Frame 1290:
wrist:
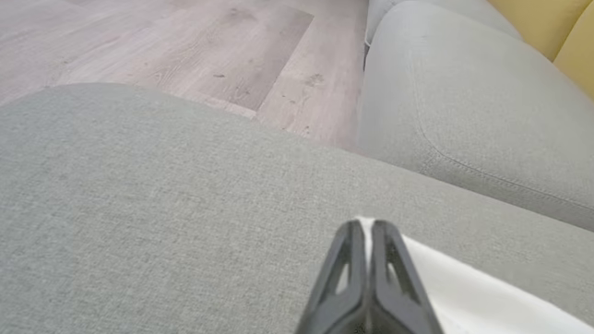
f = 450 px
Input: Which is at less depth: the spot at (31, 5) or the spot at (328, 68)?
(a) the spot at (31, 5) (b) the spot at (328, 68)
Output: a
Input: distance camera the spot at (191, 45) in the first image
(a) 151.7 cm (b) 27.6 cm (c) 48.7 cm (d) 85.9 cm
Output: a
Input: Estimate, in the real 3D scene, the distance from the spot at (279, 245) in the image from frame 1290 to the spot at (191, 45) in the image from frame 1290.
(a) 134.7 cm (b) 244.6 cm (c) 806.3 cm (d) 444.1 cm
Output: a
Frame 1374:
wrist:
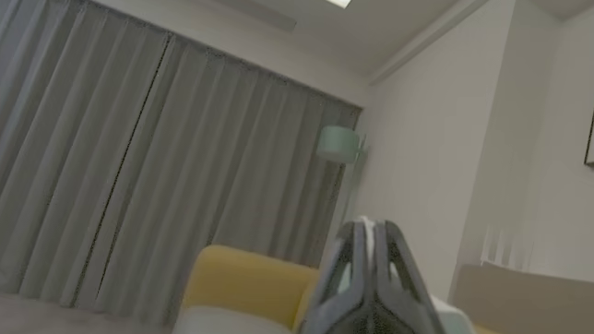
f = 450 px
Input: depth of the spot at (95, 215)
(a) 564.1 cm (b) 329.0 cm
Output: b
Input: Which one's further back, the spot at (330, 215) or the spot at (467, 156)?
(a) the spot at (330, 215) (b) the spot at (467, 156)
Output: a
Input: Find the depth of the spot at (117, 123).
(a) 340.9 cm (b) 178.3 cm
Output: a
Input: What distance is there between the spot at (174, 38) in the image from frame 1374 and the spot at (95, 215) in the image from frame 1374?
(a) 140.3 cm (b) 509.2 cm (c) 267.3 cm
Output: a
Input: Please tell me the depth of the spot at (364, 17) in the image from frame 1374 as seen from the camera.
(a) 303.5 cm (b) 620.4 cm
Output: a
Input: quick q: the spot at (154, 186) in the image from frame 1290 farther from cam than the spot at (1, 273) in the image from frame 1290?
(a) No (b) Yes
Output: b
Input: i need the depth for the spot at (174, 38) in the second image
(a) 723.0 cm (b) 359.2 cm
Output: b
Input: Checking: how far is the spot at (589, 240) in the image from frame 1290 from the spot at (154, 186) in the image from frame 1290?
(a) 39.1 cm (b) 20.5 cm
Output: a
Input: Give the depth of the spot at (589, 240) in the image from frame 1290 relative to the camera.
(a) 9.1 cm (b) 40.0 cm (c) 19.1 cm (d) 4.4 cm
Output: b
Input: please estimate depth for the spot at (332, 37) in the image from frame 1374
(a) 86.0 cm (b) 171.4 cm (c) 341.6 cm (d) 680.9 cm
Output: c
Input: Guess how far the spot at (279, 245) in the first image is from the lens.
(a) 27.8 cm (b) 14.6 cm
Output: a
